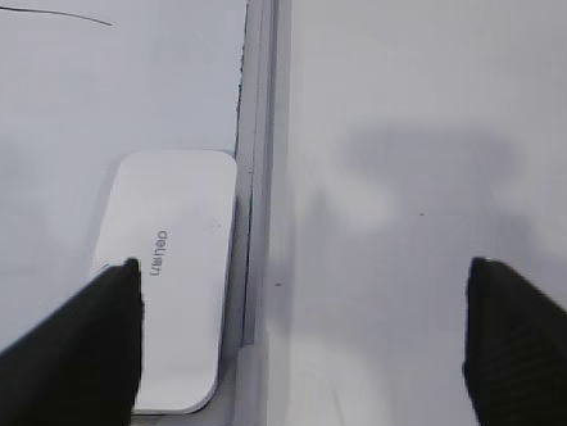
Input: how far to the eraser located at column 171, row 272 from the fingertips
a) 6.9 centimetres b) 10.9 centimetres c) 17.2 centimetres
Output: c) 17.2 centimetres
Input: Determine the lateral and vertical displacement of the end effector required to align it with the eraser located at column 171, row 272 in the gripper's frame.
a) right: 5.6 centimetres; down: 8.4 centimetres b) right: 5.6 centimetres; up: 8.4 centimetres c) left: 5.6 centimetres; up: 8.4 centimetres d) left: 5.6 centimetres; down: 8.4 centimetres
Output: d) left: 5.6 centimetres; down: 8.4 centimetres
